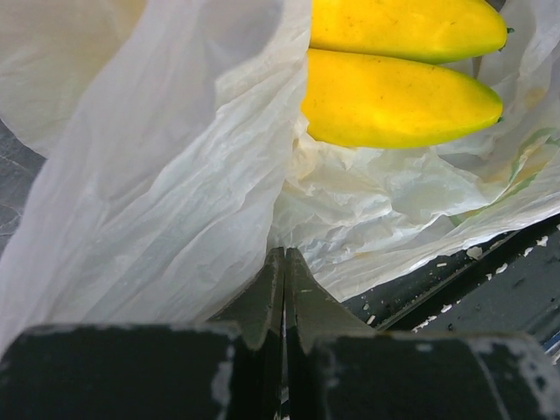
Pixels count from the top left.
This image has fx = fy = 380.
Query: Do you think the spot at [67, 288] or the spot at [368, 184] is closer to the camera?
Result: the spot at [67, 288]
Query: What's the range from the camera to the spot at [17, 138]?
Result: 0.135m
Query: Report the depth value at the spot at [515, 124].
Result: 0.165m
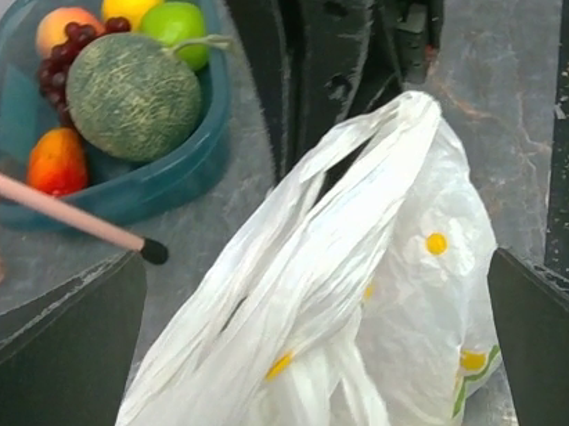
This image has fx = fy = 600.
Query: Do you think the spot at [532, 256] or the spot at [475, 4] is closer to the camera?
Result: the spot at [532, 256]
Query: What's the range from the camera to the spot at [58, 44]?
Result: 0.623m
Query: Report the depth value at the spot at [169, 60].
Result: 0.544m
